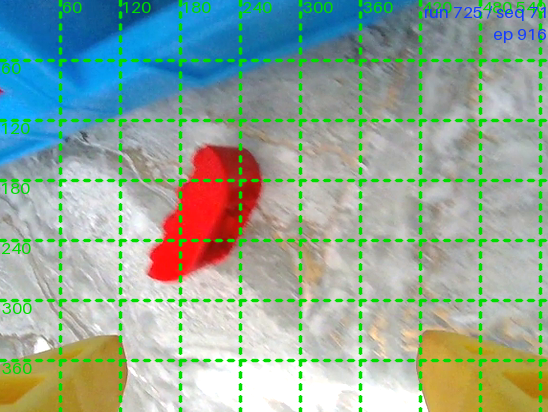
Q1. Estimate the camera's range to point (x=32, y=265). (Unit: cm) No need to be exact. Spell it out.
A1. Twenty-four centimetres.

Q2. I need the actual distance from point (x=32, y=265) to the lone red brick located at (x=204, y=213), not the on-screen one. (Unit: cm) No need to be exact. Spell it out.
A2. Sixteen centimetres.

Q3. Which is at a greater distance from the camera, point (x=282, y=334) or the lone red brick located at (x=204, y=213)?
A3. Point (x=282, y=334).

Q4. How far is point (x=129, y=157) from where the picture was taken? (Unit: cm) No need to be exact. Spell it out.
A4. Twenty centimetres.

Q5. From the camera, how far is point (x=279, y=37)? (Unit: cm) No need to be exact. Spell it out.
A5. Twelve centimetres.

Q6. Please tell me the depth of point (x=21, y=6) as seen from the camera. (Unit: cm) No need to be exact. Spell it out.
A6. Twelve centimetres.

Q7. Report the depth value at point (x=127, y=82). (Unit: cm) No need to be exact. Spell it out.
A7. Thirteen centimetres.

